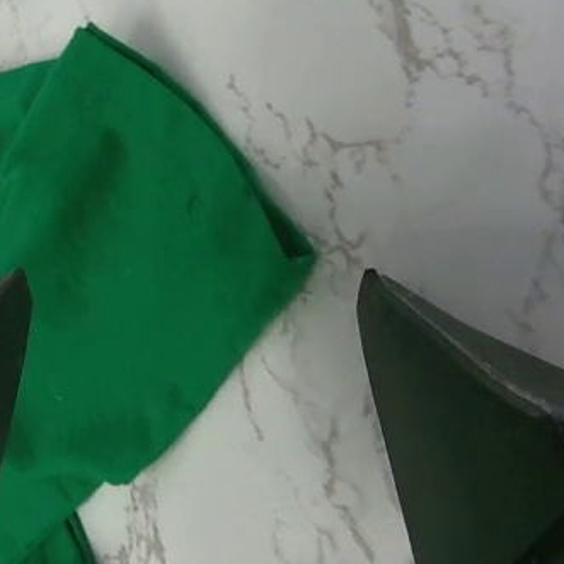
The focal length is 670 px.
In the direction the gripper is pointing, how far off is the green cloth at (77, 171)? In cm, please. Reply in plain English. Approx. 5.5 cm.
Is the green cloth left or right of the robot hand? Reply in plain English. Left, no doubt.
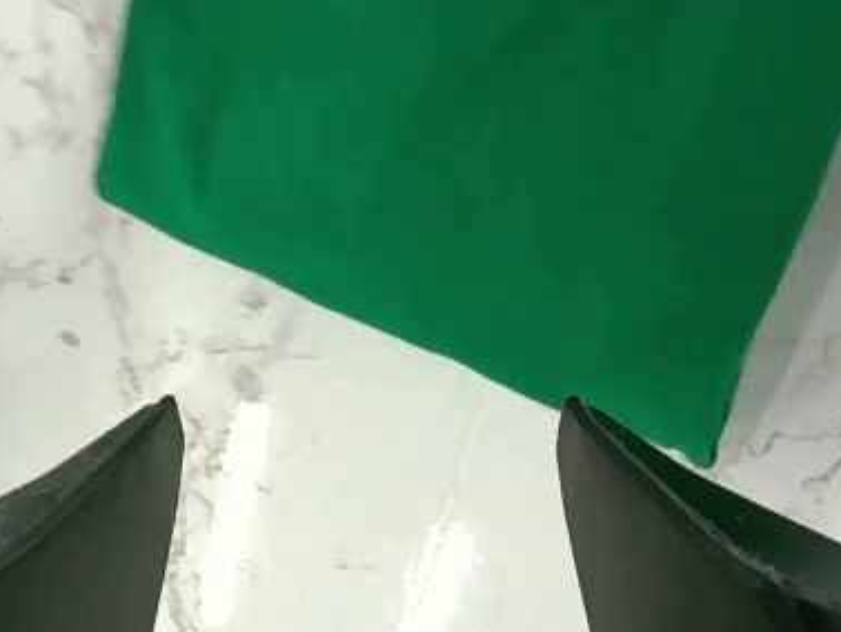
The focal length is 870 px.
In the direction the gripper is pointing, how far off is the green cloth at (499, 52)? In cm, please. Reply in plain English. Approx. 8.9 cm.
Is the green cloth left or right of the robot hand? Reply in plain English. Right, no doubt.
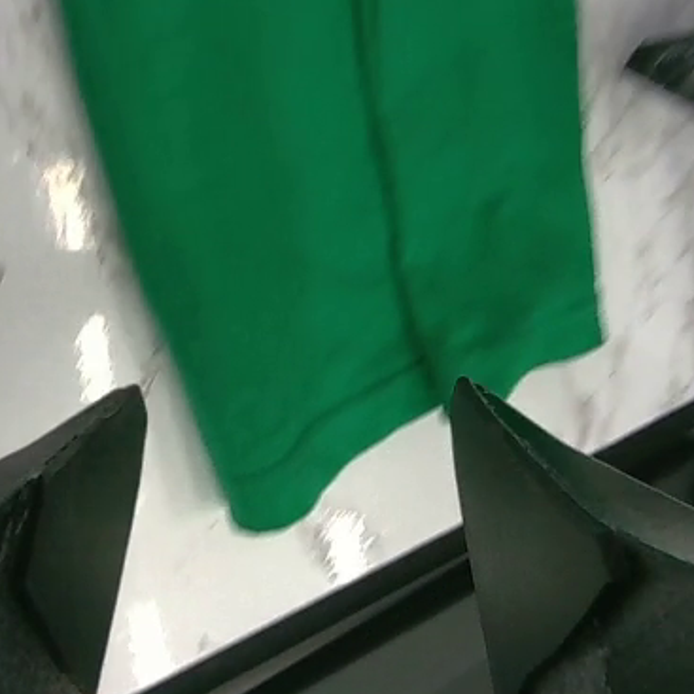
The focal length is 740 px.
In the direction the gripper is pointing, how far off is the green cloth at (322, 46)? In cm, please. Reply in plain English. Approx. 12.0 cm.
